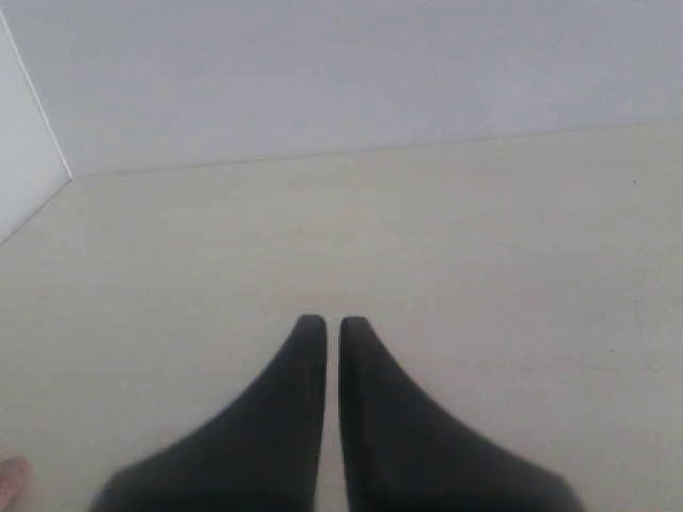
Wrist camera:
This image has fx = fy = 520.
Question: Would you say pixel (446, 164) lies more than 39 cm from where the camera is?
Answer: Yes.

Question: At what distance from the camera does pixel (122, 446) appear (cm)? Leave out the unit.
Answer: 34.3

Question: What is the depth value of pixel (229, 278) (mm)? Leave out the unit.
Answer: 471

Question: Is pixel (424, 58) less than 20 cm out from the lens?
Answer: No.

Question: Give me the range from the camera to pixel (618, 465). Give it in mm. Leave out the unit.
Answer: 285

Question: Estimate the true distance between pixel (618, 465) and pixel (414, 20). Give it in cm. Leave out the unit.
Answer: 42.6

